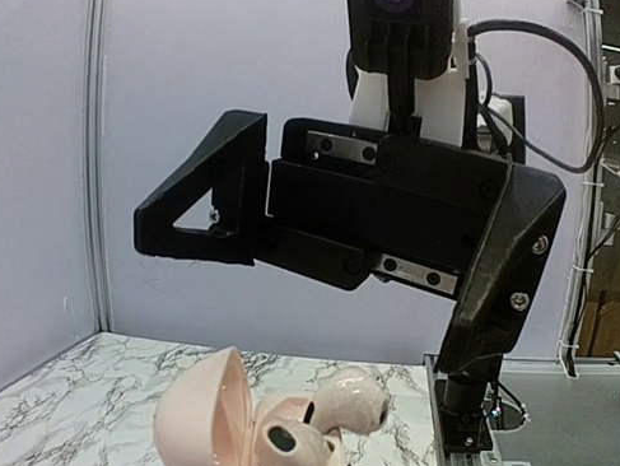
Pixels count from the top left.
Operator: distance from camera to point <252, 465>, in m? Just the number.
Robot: 0.077
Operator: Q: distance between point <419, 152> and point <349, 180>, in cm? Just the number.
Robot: 3.3
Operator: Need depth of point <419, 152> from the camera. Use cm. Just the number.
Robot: 15.5
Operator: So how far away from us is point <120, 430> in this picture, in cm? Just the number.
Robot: 51.6
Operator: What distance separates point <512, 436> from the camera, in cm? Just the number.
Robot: 51.7
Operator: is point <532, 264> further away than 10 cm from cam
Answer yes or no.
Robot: Yes.
